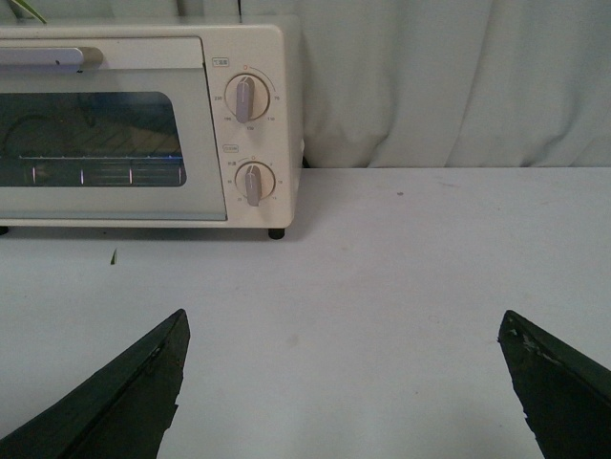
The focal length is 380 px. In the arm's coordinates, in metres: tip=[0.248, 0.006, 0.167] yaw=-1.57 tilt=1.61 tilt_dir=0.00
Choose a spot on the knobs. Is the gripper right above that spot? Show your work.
Knobs: pixel (246, 99)
Where the gripper would land: below the picture
Gap right in the picture ~ -0.055 m
Gap up in the picture ~ 0.240 m
Picture right, in the arm's axes = (cos(yaw), sin(yaw)) = (cos(-1.57), sin(-1.57)) = (0.001, -1.000)
Picture up, in the arm's axes = (-sin(yaw), cos(yaw)) = (1.000, 0.001)
Move = gap right * picture right + gap up * picture up = -0.055 * (0.001, -1.000) + 0.240 * (1.000, 0.001) = (0.240, 0.055) m
Target = tip + move = (0.248, 0.006) + (0.240, 0.055) = (0.488, 0.061) m
Distance to move = sqrt(0.240**2 + 0.055**2) = 0.246 m
Lined up (within 0.02 m)? 0.246 >= 0.02, so no
